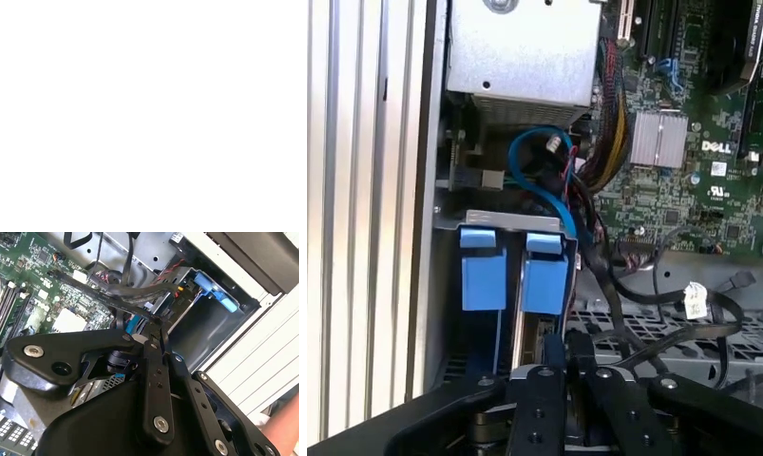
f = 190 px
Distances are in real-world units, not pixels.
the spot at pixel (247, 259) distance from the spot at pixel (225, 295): 3 cm
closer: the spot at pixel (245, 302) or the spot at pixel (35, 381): the spot at pixel (35, 381)
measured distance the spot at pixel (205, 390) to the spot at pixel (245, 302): 10 cm
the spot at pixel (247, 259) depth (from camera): 14 cm
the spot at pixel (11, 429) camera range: 31 cm
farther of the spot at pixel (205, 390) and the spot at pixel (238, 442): the spot at pixel (205, 390)
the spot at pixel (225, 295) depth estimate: 17 cm
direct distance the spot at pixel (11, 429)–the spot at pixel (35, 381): 35 cm
